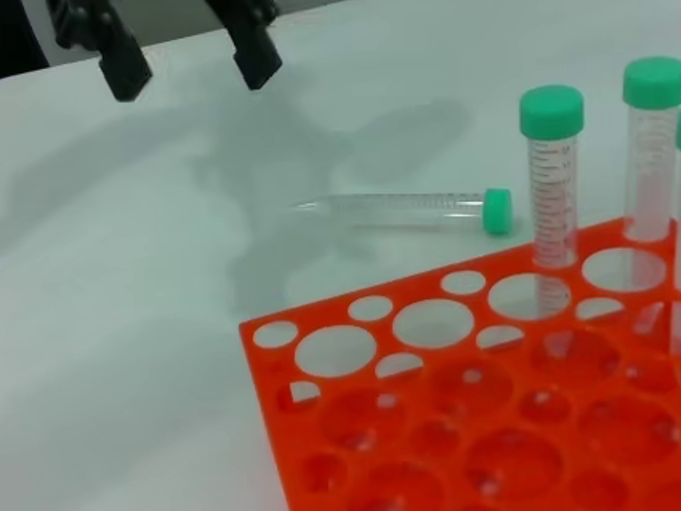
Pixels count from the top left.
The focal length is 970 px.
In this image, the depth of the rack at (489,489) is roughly 299 mm.
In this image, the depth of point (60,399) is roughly 436 mm.
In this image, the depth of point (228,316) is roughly 471 mm.
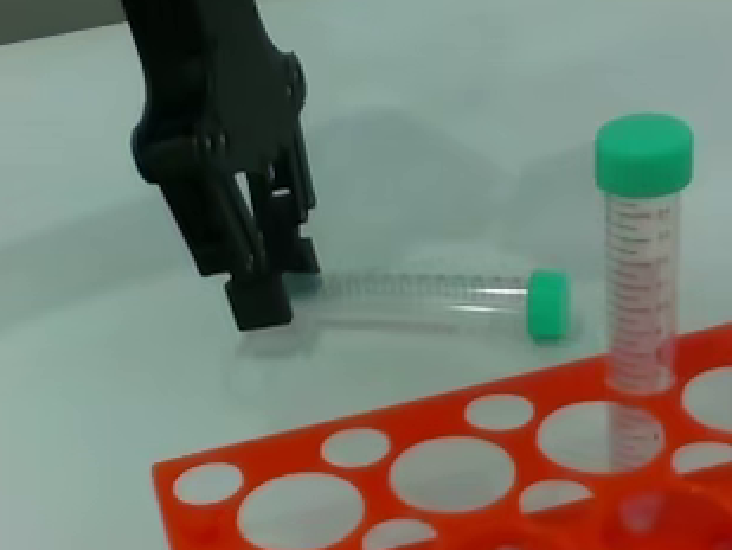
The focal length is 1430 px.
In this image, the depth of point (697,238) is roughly 539 mm.
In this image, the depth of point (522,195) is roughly 577 mm.
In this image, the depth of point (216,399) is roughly 473 mm.
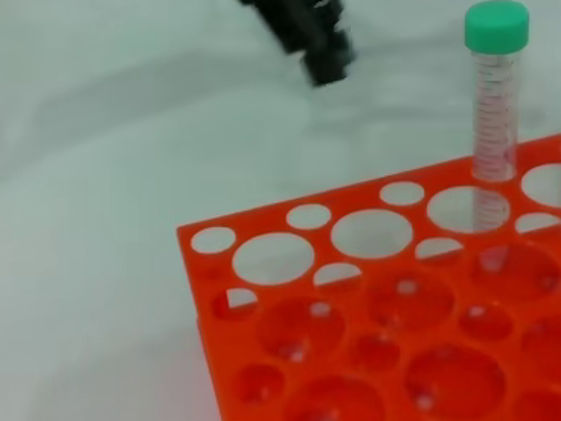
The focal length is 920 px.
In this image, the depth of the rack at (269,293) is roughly 320 mm.
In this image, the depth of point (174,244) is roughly 438 mm.
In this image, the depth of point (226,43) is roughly 597 mm.
